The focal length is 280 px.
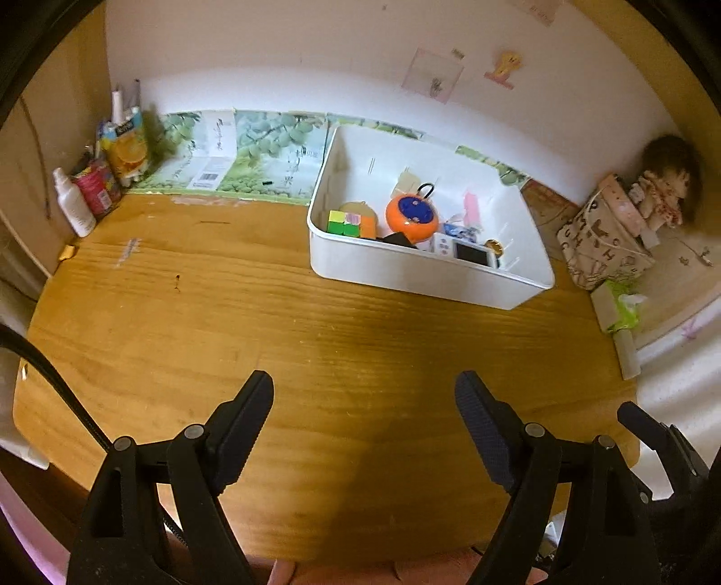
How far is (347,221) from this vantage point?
303 millimetres

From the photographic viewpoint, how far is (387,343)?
12.06 inches

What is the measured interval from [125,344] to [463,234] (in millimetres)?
469

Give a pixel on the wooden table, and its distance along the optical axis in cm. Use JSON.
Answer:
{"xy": [271, 324], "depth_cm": 28.8}

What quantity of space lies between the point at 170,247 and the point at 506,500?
1.766ft

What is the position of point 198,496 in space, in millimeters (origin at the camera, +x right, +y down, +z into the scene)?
(-40, 48, 46)

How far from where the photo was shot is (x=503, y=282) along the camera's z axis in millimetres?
297

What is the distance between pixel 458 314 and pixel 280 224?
266mm

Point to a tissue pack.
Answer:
(622,306)

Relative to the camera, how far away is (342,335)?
300mm

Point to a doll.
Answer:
(665, 191)

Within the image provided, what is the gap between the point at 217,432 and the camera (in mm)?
69

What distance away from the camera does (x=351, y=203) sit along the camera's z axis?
37.5 cm

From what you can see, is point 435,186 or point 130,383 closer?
point 130,383

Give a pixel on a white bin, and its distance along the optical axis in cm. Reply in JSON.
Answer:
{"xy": [406, 275], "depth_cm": 30.5}

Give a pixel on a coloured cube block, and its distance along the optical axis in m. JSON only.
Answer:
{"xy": [350, 228], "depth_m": 0.299}

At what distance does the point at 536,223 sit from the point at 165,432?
2.367ft

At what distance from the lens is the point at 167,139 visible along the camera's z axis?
0.351 m

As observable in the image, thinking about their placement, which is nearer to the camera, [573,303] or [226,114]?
[226,114]

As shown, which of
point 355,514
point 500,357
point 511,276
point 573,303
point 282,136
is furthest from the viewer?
point 573,303

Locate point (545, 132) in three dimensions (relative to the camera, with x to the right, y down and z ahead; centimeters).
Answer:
(30.7, -28.1, 31.9)

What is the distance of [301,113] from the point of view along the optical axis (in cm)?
34.0

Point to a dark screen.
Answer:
(471, 254)
